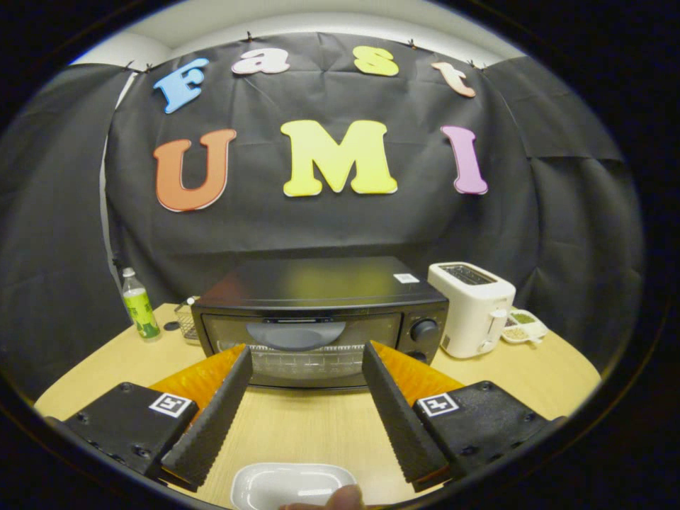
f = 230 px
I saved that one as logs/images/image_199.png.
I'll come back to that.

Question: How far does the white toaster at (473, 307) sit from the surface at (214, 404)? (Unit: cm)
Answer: 37 cm

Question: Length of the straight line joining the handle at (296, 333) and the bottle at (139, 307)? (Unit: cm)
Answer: 39 cm

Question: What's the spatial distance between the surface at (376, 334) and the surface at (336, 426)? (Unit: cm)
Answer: 16 cm

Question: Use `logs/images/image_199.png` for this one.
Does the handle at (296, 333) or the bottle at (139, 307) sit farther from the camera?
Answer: The bottle

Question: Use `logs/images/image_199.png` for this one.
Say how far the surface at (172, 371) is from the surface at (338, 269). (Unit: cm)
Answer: 38 cm

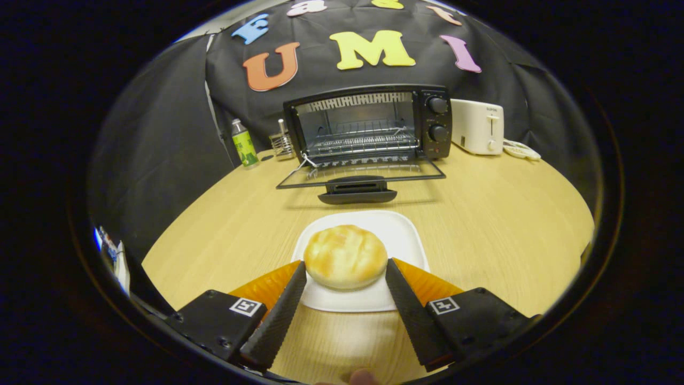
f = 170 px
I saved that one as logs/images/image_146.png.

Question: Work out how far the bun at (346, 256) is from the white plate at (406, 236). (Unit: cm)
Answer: 9 cm

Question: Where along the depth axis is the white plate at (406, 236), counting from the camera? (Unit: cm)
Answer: 18 cm

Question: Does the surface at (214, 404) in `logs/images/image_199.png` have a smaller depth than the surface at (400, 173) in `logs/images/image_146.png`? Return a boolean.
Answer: True

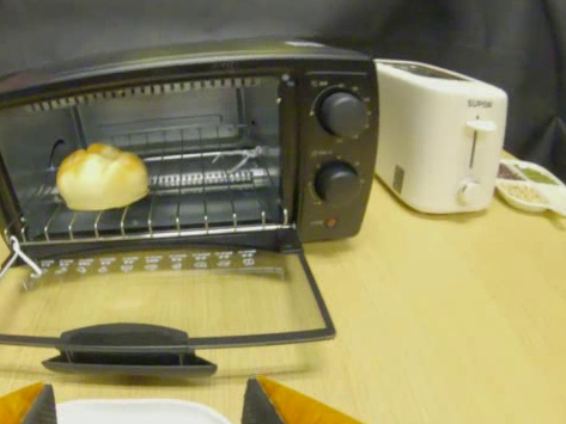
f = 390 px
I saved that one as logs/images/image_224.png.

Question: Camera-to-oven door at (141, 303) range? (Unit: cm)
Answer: 27 cm

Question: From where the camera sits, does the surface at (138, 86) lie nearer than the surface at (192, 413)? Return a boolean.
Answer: False

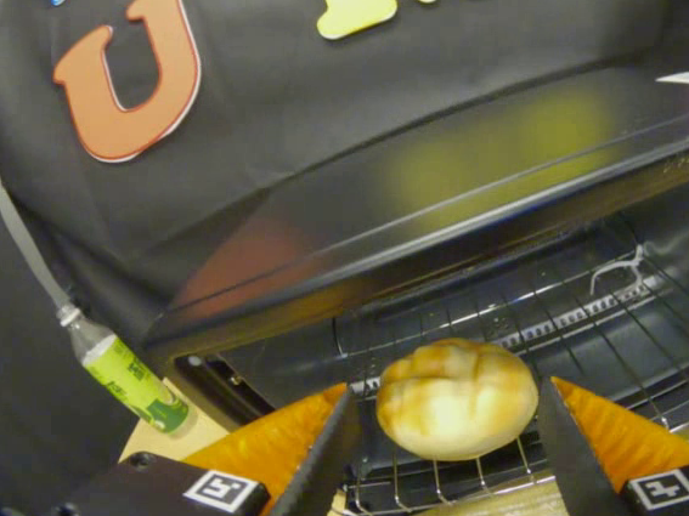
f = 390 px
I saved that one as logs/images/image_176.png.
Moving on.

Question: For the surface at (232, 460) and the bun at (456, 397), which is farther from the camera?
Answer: The bun at (456, 397)

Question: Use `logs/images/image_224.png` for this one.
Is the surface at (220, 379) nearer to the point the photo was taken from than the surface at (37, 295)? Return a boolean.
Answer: True

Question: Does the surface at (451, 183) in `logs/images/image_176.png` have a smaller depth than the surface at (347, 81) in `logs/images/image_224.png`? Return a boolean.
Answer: True

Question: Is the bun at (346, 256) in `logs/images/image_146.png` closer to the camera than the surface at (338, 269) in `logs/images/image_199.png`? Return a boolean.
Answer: True

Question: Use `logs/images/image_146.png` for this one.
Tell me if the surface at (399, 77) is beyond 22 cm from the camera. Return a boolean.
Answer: True

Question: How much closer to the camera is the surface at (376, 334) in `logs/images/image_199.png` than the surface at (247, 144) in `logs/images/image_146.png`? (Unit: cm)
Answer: 20 cm

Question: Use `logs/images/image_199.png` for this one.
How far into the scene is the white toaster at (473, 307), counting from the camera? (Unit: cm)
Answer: 32 cm

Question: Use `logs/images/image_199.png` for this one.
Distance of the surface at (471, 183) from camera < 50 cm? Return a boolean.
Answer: False

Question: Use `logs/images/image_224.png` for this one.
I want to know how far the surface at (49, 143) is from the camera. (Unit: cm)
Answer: 35 cm

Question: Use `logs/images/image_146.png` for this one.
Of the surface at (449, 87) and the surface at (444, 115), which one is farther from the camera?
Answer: The surface at (449, 87)

